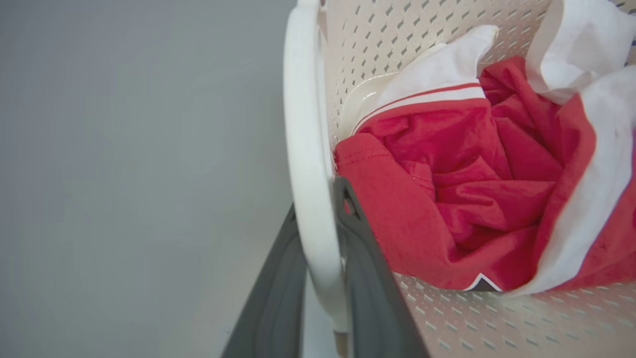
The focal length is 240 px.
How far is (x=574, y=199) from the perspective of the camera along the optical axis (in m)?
0.12

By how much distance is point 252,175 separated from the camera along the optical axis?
0.24 metres

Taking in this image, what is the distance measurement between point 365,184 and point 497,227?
0.09 metres

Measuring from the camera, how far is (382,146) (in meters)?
0.15

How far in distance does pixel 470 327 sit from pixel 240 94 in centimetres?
26.2

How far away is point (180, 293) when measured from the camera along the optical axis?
221 millimetres

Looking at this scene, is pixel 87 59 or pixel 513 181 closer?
pixel 513 181

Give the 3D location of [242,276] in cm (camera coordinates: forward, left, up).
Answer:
(22.5, 7.0, -10.0)

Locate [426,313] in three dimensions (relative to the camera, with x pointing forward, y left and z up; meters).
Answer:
(0.148, -0.068, -0.090)

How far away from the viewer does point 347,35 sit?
14.6cm

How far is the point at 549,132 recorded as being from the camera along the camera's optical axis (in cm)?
15.5

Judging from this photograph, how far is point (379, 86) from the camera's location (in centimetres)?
19.7

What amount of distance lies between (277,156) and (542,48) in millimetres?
222

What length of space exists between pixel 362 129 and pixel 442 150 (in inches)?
2.27

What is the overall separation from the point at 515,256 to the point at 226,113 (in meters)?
0.26

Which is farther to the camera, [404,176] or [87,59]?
[87,59]

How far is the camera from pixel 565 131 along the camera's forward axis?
0.457ft

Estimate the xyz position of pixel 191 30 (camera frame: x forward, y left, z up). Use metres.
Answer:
(0.248, 0.131, 0.147)

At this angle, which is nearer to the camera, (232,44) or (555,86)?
(555,86)

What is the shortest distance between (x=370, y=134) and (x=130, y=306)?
265 millimetres

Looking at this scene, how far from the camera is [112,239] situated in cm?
22.2
